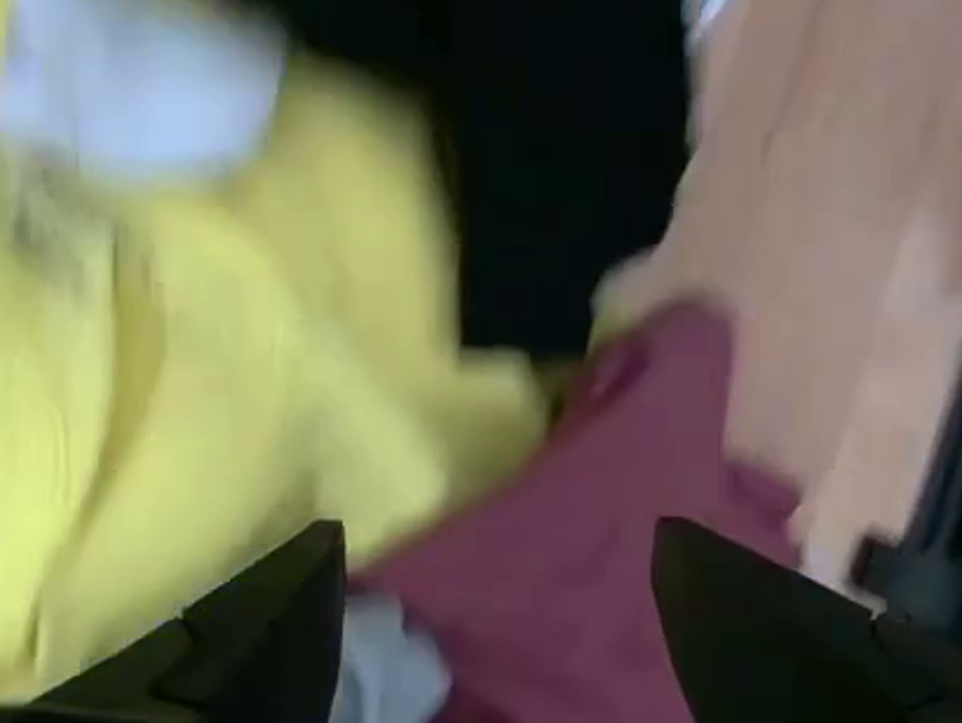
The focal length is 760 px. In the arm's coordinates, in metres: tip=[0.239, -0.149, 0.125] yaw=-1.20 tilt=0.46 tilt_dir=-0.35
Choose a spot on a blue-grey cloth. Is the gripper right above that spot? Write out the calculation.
Blue-grey cloth: at (395, 677)
Where the gripper would land: (395, 500)
Error right in the image ≈ 0.005 m
Error up in the image ≈ -0.045 m
Image right, in the arm's axes = (cos(yaw), sin(yaw)) = (cos(-1.20), sin(-1.20)) = (0.362, -0.932)
Image up, in the arm's axes = (-sin(yaw), cos(yaw)) = (0.932, 0.362)
Move = error right * image right + error up * image up = 0.005 * (0.362, -0.932) + (-0.045) * (0.932, 0.362) = (-0.040, -0.021) m
Target = tip + move = (0.239, -0.149) + (-0.040, -0.021) = (0.199, -0.170) m
Distance to move = sqrt((-0.040)^2 + (-0.021)^2) = 0.045 m
Lined up (within 0.02 m)? 0.045 >= 0.02, so no
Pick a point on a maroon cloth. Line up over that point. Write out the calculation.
Maroon cloth: at (524, 580)
Where the gripper would land: (395, 500)
Error right in the image ≈ 0.033 m
Error up in the image ≈ -0.021 m
Image right, in the arm's axes = (cos(yaw), sin(yaw)) = (cos(-1.20), sin(-1.20)) = (0.362, -0.932)
Image up, in the arm's axes = (-sin(yaw), cos(yaw)) = (0.932, 0.362)
Move = error right * image right + error up * image up = 0.033 * (0.362, -0.932) + (-0.021) * (0.932, 0.362) = (-0.008, -0.038) m
Target = tip + move = (0.239, -0.149) + (-0.008, -0.038) = (0.231, -0.187) m
Distance to move = sqrt((-0.008)^2 + (-0.038)^2) = 0.039 m
Already lined up (within 0.02 m)? 0.039 >= 0.02, so no
